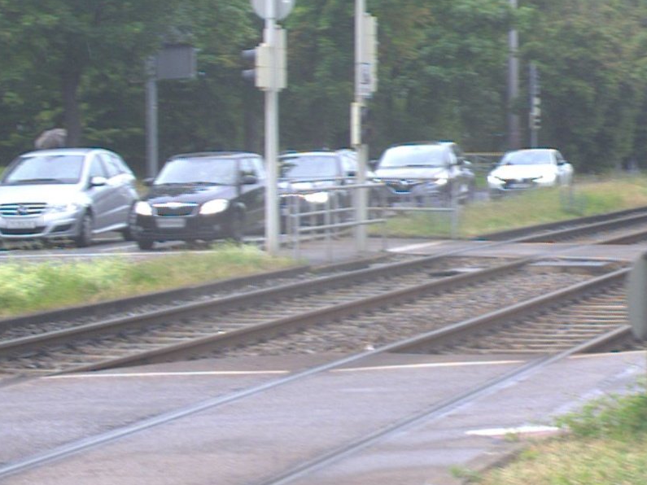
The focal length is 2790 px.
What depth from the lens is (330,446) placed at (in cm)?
1491

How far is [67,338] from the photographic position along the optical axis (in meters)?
25.2

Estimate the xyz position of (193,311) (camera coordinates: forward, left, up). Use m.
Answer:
(28.92, 1.34, -0.71)

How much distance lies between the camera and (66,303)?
1038 inches

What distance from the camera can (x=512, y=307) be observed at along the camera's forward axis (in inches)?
1196

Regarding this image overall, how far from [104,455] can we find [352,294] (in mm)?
17967

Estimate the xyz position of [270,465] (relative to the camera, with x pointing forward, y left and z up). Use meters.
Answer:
(14.07, 0.27, -1.11)

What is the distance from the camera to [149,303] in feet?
93.3

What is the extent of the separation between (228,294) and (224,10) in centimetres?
2813

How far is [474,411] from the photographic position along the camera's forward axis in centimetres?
1707

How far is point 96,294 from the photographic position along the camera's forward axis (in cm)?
2776

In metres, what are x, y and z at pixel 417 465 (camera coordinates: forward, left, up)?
(13.65, -0.46, -1.09)

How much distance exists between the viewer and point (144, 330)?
25543mm

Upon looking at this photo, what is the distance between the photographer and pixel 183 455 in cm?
1453

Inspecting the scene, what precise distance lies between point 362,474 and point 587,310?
606 inches
